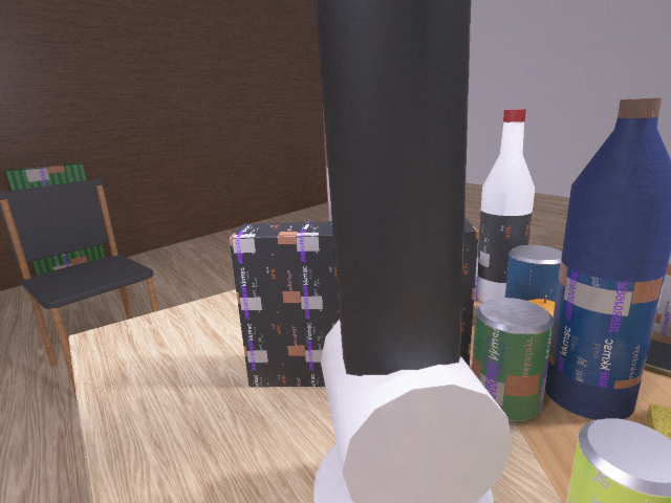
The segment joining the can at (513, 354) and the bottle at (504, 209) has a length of 11.4 in.
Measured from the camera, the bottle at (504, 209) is 24.7 in away.
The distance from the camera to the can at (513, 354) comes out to 15.9 in.
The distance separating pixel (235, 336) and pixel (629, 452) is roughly 19.8 in.
